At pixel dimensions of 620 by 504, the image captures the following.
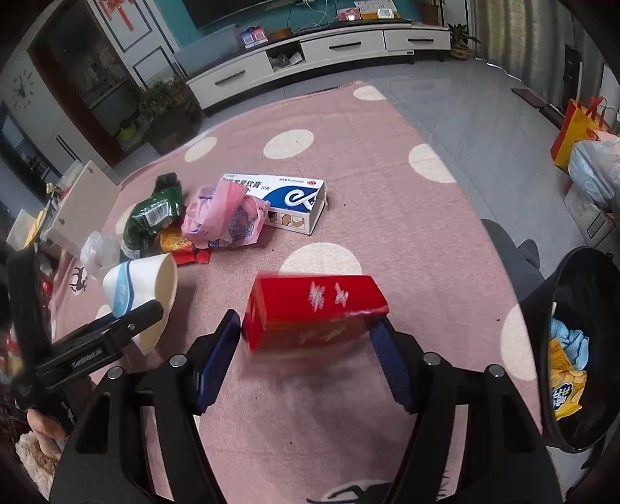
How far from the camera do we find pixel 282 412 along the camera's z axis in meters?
0.146

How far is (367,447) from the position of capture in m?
0.119

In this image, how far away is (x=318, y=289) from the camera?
0.104 meters

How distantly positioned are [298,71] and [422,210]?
1.634 metres

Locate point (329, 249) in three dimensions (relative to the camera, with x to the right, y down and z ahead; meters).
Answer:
(0.018, -0.002, 0.203)

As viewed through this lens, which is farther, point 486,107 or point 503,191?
point 486,107

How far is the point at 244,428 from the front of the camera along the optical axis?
0.472ft

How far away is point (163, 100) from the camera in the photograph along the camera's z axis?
1312 millimetres

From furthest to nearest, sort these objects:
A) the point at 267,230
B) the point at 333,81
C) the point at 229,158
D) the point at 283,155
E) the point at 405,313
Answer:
the point at 333,81, the point at 229,158, the point at 283,155, the point at 267,230, the point at 405,313

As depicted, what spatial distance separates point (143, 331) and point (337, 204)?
0.207 m

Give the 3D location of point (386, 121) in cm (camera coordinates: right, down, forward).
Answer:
(10.6, -17.5, 27.5)

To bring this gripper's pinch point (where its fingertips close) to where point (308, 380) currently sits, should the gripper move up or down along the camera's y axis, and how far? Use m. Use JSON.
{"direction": "down", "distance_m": 0.056}

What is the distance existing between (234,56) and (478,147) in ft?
5.010

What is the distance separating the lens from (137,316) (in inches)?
5.45

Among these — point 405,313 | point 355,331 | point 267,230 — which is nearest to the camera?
point 355,331

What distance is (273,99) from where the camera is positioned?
1329 millimetres

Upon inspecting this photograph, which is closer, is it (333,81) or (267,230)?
(267,230)

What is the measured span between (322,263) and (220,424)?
0.164 metres

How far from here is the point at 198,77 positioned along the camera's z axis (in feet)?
3.895

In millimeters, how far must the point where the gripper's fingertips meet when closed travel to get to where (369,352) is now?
60

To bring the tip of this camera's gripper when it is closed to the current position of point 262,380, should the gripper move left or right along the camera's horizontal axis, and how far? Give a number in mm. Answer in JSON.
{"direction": "left", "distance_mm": 35}

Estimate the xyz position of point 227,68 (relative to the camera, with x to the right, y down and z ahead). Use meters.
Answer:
(-0.537, -1.228, 1.185)

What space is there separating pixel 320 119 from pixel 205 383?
1.126ft

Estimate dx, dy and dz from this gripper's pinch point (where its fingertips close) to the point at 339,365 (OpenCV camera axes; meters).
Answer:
(0.021, 0.044, 0.026)

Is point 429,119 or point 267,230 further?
point 429,119

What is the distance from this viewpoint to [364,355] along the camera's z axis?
0.505ft

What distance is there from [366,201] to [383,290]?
0.088m
